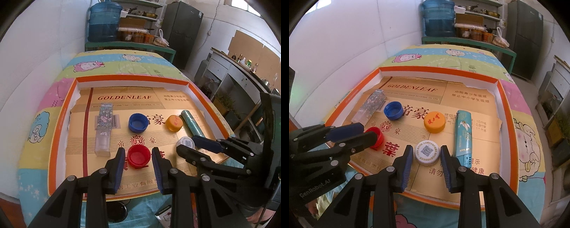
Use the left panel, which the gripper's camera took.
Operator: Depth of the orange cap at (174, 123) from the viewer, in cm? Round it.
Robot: Maybe 18 cm.
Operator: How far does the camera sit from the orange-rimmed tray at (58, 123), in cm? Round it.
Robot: I'd say 12 cm.
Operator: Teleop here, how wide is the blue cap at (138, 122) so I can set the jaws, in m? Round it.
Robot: About 0.03 m, judging by the image.
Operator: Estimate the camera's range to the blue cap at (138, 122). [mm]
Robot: Approximately 169 mm.
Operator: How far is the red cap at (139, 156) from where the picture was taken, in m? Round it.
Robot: It's 0.14 m away.
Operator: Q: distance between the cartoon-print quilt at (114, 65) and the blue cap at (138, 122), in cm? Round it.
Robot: Roughly 28 cm.
